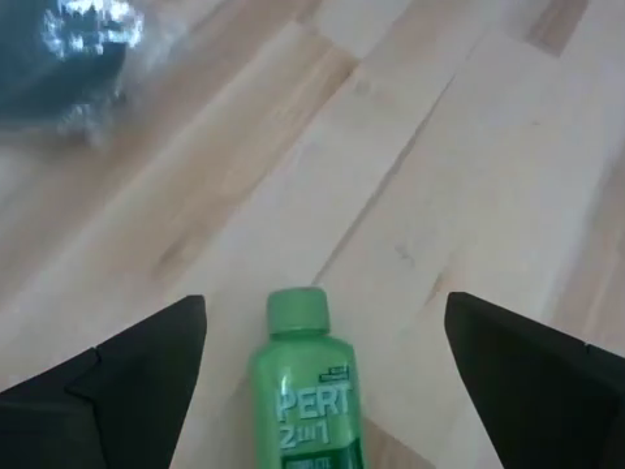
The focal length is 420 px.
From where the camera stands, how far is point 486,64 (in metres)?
0.25

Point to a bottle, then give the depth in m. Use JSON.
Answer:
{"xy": [301, 390], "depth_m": 0.141}

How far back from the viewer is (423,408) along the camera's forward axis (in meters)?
0.17

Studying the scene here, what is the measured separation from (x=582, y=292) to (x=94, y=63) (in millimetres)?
254

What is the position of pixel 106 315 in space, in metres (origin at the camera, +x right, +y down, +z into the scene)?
(-0.081, 0.032, 0.160)

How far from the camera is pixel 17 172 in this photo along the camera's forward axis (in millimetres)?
175

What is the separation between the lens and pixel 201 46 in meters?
0.22

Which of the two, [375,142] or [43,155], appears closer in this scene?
[43,155]

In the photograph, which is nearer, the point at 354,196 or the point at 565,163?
the point at 354,196

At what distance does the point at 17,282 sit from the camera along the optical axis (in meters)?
0.16

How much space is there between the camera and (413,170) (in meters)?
0.21

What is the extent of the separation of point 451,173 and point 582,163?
0.259 feet

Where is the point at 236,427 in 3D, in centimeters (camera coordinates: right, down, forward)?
(-2.8, 7.2, 15.3)

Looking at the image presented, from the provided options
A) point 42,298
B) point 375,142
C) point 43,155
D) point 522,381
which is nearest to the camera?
point 522,381

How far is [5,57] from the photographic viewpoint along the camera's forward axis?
18.4 cm

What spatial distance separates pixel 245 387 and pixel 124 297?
6.0cm

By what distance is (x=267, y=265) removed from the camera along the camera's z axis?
18.0cm

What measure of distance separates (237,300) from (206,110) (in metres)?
0.10
